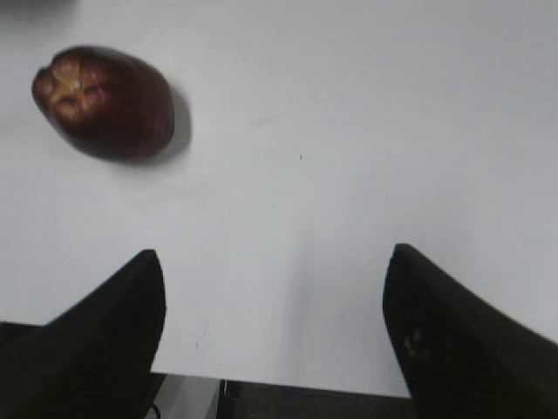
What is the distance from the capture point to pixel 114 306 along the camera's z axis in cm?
8.8

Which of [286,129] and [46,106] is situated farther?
[286,129]

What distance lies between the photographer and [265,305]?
12.08 inches

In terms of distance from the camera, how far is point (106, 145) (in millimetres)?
259

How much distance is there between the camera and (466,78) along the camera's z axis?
309mm

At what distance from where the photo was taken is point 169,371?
1.003 feet

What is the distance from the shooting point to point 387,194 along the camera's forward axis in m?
0.31

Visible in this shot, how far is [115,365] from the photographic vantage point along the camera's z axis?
0.09m

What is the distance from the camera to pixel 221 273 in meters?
0.31

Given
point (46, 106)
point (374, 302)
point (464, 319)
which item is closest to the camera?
point (464, 319)

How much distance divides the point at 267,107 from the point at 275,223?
8.4cm

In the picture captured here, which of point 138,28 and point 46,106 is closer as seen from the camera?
point 46,106

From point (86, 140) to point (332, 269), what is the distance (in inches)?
7.16

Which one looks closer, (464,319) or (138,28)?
(464,319)

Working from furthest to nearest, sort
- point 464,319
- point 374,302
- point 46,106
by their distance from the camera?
point 374,302 > point 46,106 > point 464,319

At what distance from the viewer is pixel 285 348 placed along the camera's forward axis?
0.30m

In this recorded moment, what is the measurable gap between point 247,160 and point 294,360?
14.7 centimetres

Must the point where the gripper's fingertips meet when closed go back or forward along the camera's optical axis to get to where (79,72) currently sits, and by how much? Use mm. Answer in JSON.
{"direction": "forward", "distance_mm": 122}

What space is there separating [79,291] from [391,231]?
0.23 m

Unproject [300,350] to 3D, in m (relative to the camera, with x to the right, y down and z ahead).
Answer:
(0.014, 0.111, 0.304)

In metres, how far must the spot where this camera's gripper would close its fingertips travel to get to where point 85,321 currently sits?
0.05

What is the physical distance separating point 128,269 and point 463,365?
75 mm

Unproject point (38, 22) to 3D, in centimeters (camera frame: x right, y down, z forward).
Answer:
(-18.0, -12.7, 32.0)

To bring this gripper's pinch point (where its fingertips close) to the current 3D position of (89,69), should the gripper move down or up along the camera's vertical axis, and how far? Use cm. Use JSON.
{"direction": "up", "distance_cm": 9.6}

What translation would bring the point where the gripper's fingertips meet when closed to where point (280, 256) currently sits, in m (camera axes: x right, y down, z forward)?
(0.001, 0.020, 0.187)

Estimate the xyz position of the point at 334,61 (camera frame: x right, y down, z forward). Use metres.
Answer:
(0.039, -0.096, 0.313)

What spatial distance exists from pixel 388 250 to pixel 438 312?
224 mm
